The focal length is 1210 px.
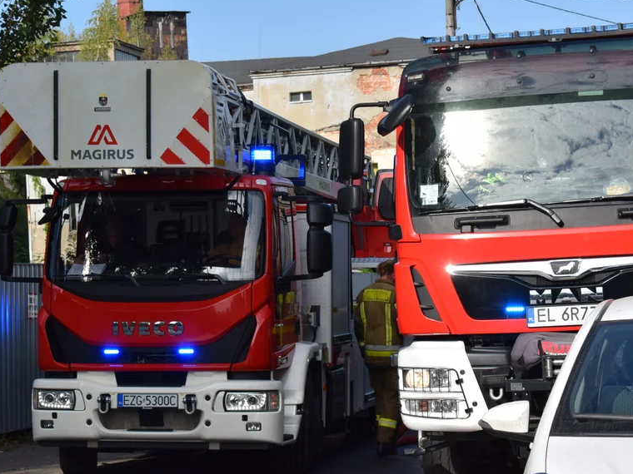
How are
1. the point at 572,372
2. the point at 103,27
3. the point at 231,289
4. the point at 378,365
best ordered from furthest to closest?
the point at 103,27, the point at 378,365, the point at 231,289, the point at 572,372

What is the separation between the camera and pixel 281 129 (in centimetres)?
1302

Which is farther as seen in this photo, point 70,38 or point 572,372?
point 70,38

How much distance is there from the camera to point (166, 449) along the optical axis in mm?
10068

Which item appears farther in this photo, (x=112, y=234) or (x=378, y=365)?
(x=378, y=365)

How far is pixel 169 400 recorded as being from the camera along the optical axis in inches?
386

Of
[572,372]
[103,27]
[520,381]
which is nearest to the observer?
[572,372]

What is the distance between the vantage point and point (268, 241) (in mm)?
10145

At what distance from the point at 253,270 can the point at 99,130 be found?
1690 mm

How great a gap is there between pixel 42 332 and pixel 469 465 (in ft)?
12.4

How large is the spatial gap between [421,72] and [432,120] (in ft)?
1.30

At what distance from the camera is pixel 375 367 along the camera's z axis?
12.3 metres

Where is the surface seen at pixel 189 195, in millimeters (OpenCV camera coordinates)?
(-1080, -351, 10309)

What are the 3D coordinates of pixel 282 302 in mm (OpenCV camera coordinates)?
(-290, 563, 10400)

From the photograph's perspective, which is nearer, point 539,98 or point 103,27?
point 539,98

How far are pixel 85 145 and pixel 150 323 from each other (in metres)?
1.54

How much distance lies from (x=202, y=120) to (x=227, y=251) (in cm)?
114

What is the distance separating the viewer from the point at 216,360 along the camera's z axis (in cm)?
982

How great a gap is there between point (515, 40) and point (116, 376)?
4221mm

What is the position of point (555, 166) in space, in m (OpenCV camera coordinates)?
(1.68, -0.49, 8.42)

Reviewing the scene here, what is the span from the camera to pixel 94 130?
986 centimetres

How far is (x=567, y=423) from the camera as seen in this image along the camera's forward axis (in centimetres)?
508

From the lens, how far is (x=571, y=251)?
26.8 ft
